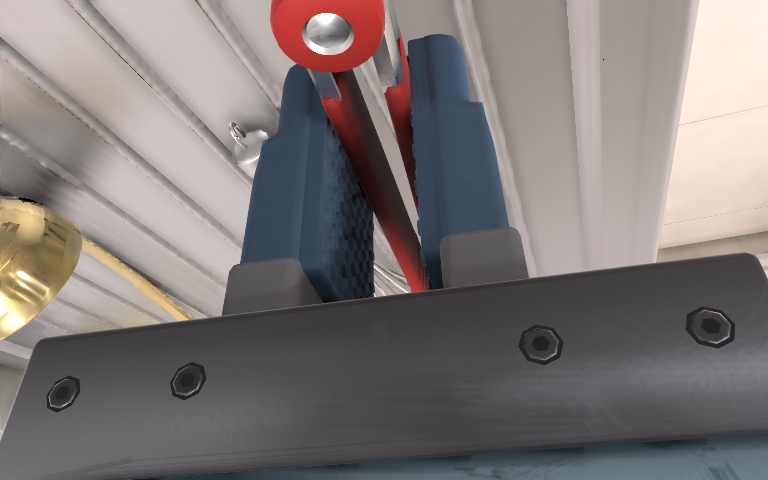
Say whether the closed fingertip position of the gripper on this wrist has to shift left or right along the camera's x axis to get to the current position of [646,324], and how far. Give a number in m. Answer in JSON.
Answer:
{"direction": "right", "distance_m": 0.028}

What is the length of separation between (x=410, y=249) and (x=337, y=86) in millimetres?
65

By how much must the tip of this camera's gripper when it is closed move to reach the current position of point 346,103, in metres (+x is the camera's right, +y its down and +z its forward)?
(-0.008, 0.004, -0.028)

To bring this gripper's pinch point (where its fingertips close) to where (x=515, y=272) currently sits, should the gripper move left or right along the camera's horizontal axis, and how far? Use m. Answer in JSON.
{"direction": "right", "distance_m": 0.017}

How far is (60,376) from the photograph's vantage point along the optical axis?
2.92 inches

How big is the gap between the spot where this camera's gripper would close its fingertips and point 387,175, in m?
0.01

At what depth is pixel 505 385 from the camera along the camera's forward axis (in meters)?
0.06

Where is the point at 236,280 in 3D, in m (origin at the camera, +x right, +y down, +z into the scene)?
(-0.022, 0.006, 0.083)

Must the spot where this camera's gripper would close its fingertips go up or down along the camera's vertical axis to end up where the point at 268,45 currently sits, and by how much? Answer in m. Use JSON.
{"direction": "up", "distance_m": 0.051}

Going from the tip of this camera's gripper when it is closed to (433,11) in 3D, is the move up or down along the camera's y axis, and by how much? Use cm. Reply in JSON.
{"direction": "up", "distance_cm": 6.0}

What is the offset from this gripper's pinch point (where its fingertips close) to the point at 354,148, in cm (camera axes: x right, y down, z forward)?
(-0.7, 1.1, -2.0)

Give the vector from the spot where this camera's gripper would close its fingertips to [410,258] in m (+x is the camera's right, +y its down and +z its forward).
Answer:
(0.006, 0.034, 0.025)

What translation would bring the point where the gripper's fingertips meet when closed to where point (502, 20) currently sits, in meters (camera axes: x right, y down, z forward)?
(0.046, -0.058, 0.091)

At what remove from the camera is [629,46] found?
0.734 feet

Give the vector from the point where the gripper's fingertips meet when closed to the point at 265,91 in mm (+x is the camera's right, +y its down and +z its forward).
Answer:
(-54, -37, 118)

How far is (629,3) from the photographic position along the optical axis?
20.6 centimetres

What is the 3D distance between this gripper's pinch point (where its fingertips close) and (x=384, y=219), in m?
0.02

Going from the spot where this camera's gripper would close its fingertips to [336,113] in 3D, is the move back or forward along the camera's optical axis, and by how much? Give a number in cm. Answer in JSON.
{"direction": "back", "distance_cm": 2.9}
